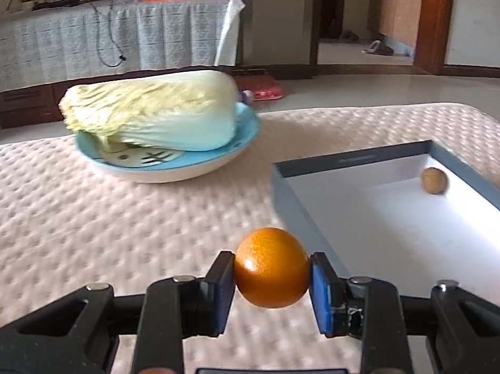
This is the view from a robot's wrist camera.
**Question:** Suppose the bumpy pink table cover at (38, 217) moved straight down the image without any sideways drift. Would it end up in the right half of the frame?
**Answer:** No.

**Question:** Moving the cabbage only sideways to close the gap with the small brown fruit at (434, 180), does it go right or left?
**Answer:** Right.

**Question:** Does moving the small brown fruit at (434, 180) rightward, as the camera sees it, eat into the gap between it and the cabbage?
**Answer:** No.

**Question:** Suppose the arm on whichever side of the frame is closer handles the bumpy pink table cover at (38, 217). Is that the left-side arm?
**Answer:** Yes.

